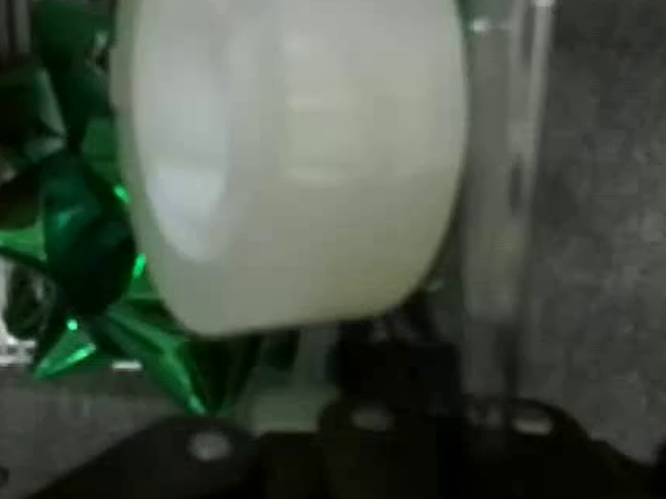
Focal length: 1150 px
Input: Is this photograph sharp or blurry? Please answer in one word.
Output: Blurry
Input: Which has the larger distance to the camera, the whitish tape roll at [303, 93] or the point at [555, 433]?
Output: The point at [555, 433].
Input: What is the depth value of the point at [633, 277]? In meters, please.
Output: About 0.194 m.
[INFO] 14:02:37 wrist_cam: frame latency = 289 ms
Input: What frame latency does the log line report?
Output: The log line reports a frame latency of 289 ms.
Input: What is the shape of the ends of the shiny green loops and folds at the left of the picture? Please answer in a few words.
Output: Pointed, like a star
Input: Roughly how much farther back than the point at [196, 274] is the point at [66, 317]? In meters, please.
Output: About 0.053 m.
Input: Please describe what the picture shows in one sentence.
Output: The picture shows a blurry close-up of a pale, rounded object resembling a roll of tape, with a shiny green bow to its left, a transparent item to its right, a grey surface behind and dark gripper parts along the bottom edge.
